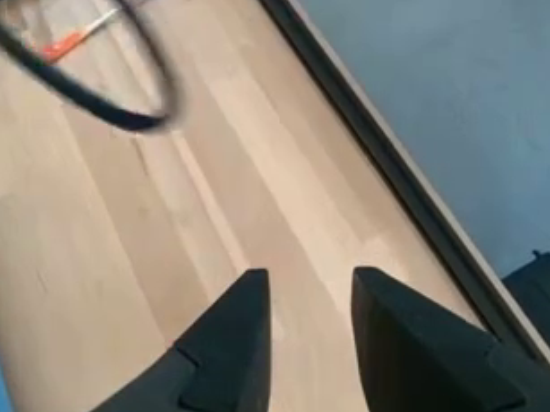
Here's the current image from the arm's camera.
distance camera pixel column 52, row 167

21.5 inches

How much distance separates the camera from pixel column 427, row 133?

59.8 inches

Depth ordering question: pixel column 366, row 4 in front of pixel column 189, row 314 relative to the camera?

No

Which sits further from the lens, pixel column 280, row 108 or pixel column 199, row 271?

Pixel column 280, row 108

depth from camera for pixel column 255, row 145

22.1 inches

